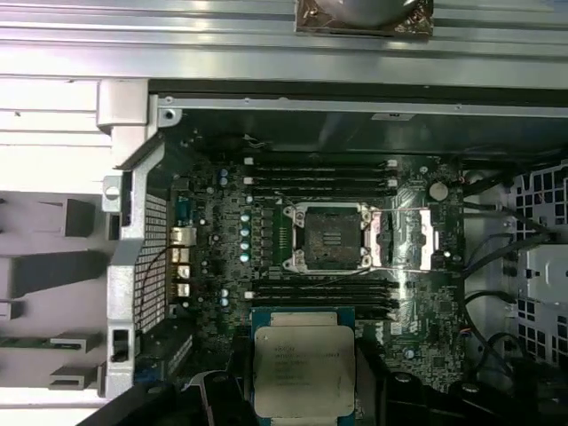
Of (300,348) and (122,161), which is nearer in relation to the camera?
(300,348)

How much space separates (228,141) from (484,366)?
0.357 metres

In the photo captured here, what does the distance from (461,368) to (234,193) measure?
0.304m

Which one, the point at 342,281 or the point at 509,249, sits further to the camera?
the point at 342,281

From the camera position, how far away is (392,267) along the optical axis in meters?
0.372

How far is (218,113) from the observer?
237 mm

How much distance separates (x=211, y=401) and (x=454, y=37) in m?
0.464

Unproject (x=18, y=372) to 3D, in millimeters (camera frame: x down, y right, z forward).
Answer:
(164, -280, 369)

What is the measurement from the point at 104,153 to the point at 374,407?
383mm

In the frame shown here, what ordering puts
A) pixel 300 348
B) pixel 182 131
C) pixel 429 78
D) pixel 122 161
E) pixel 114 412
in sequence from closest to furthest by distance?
pixel 114 412 → pixel 300 348 → pixel 122 161 → pixel 182 131 → pixel 429 78

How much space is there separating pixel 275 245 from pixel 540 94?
0.830 feet

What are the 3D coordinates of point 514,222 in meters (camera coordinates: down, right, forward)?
(0.005, 0.257, 0.387)

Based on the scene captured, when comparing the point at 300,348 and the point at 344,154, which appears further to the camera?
the point at 344,154

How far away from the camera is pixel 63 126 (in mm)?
390

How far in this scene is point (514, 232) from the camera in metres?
0.386

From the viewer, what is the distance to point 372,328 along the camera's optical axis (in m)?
0.370

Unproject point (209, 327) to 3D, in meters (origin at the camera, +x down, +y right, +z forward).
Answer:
(0.113, -0.076, 0.365)

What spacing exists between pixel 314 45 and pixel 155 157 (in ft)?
0.856

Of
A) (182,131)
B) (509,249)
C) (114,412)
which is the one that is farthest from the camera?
(509,249)

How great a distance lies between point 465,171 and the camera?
400mm

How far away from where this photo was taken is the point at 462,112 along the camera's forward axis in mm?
231

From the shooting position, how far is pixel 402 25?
1.311 feet

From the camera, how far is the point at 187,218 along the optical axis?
0.364 m
